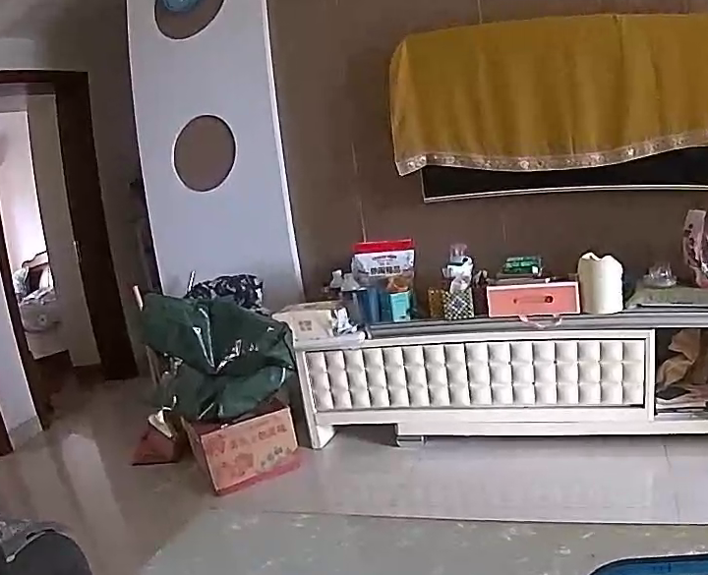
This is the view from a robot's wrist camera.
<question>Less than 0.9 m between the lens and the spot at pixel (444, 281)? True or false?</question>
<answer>False</answer>
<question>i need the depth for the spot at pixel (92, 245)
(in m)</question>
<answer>3.70 m or so.</answer>
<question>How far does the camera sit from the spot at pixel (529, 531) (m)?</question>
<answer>Depth: 0.60 m.</answer>
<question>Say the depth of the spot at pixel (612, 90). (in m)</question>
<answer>Approximately 1.74 m.</answer>
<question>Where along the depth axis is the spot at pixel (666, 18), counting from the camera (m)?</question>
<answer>The spot at pixel (666, 18) sits about 1.63 m away.</answer>
